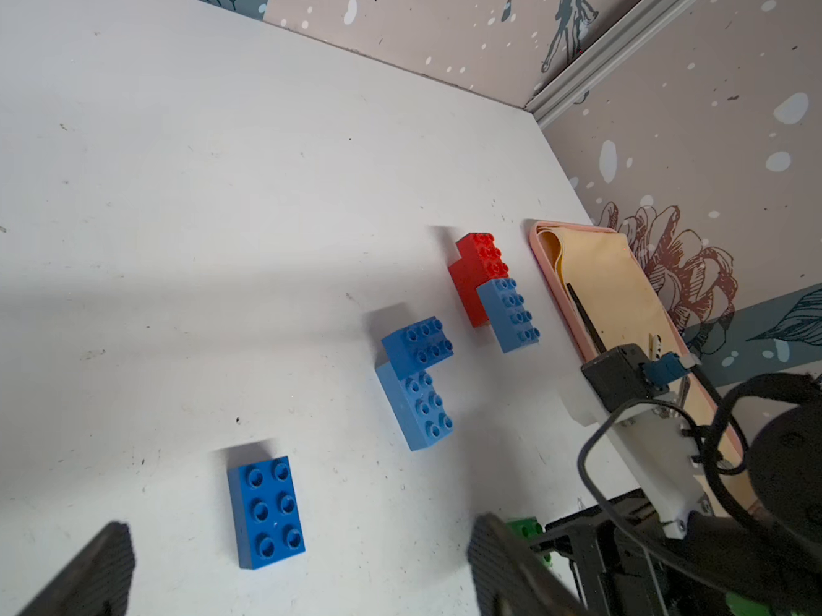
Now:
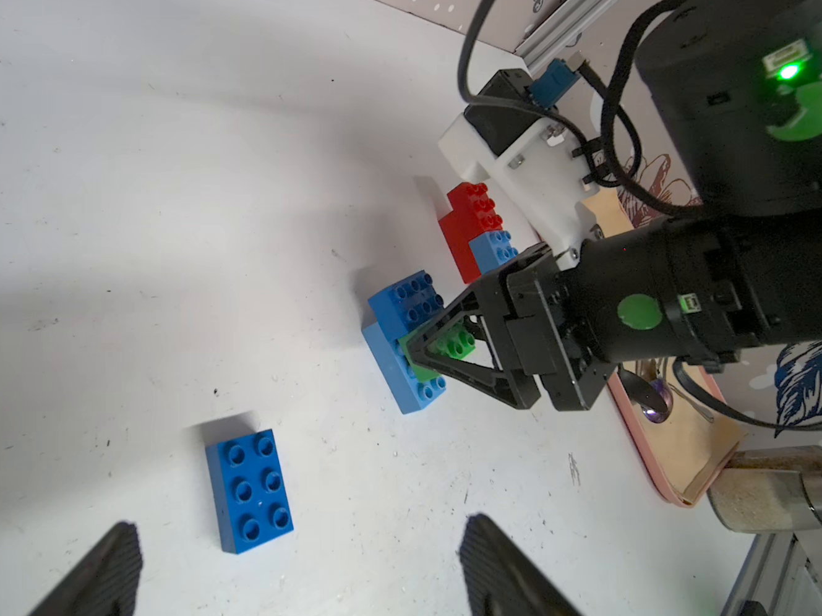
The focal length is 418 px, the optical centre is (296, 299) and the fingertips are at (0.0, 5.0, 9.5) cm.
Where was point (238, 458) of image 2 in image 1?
[256, 481]
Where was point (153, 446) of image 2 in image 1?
[182, 466]
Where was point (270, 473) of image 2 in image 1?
[285, 496]
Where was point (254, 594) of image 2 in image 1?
[268, 611]
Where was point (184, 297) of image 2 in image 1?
[213, 333]
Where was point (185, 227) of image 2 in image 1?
[216, 271]
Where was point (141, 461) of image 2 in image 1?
[171, 479]
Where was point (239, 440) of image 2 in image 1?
[258, 465]
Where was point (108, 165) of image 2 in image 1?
[152, 215]
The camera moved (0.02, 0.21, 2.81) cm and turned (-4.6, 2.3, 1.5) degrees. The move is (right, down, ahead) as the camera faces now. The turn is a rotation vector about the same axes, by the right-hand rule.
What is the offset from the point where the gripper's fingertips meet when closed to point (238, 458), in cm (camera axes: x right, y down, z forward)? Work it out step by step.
Same point in image 1: (256, 481)
Lens distortion: small, but non-square pixels can throw off triangulation
Depth by eye ≈ 20.9 cm
Right of the camera ≈ -2.9 cm
Down from the camera ≈ 7.5 cm
Offset = (right, down, depth) - fingertips = (-2.9, 7.5, 20.9) - (0.0, 5.0, 9.5) = (-2.9, 2.5, 11.4) cm
If I closed now, would that point be between the fingertips? no
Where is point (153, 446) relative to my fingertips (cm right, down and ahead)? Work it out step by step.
Same point in image 1: (182, 466)
Lens distortion: small
With the camera's turn undone = (182, 466) rotated by (4.6, -2.3, -1.5) degrees = (171, 433)
Parallax in x = 171 - 153 = 18 px
Pixels from centre = 171 - 296 = -125 px
Depth = (focal length * move right - pixels from centre * move ahead) / parallax = (418 * 0.02 - (-125) * 2.81) / 18 = (8.36 - (-351.25)) / 18 = 359.61 / 18 = 20.0 cm
Right of the camera ≈ -6.8 cm
Down from the camera ≈ 6.6 cm
Offset = (right, down, depth) - fingertips = (-6.8, 6.6, 20.0) - (0.0, 5.0, 9.5) = (-6.8, 1.6, 10.5) cm
If I closed now, would that point be between the fingertips? no
